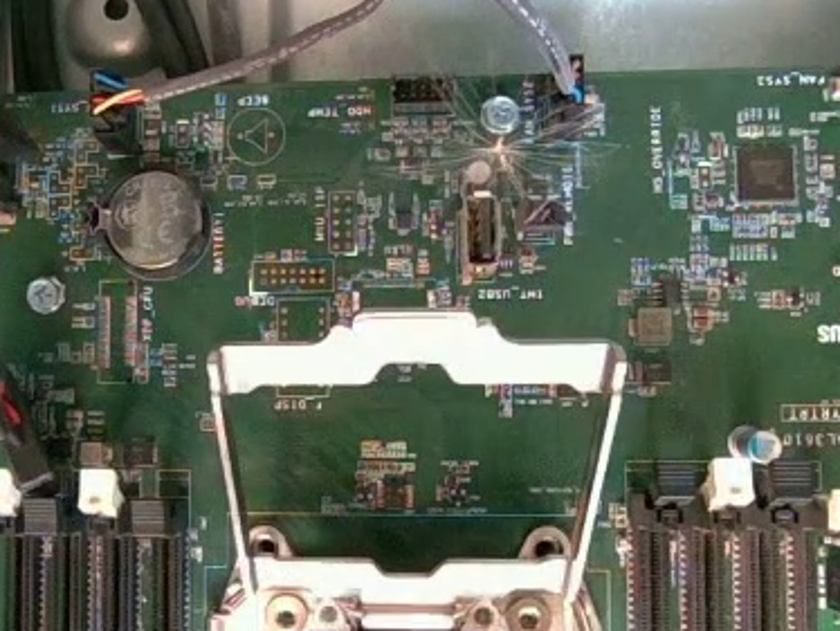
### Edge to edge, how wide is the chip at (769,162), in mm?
About 11 mm, judging by the image.

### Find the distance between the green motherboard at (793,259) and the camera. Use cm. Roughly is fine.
Roughly 17 cm from the viewpoint.

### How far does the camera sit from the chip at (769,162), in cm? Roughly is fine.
Roughly 17 cm.

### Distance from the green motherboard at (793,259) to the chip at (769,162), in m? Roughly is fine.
0.02 m

